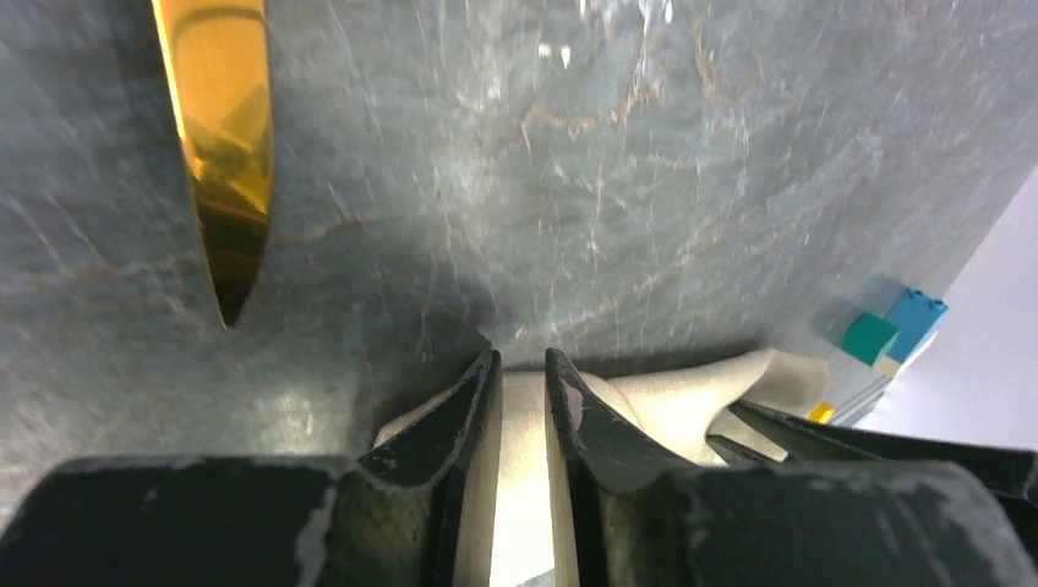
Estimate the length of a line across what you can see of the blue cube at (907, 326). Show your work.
True span ≈ 5.7 cm
Edge pixels: (887, 352), (931, 298)
Span in the image = √((931 - 887)² + (352 - 298)²) = 70 px
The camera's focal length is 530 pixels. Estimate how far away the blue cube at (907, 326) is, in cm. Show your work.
Depth = focal length × true span / span in the image = 530 × 5.7 / 70 = 43.2 cm
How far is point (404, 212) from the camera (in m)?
0.109
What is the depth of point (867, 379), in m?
0.559
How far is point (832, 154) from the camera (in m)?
0.219
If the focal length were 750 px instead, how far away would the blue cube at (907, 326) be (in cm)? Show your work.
Depth = focal length × true span / span in the image = 750 × 5.7 / 70 = 61.1 cm
